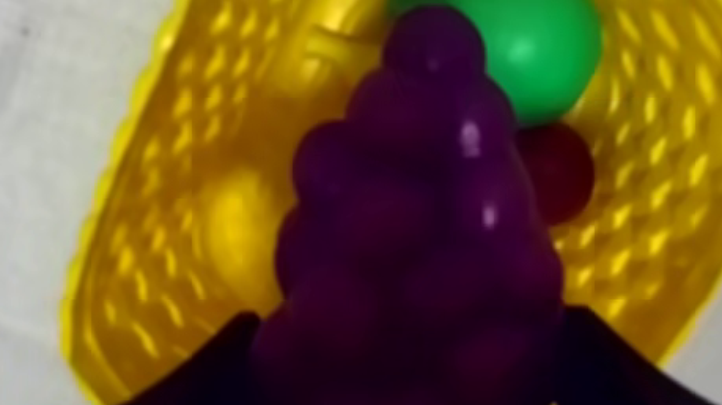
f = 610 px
closer to viewer the small red fruit at [565, 167] vs the green pear at [527, 13] = green pear
viewer distance to the surface at [109, 251] (inches) = 6.7
depth of the yellow banana at [329, 29] (inches) = 8.8
point-to-point distance the yellow banana at [329, 29]–the small red fruit at [565, 167] (inches) = 4.0
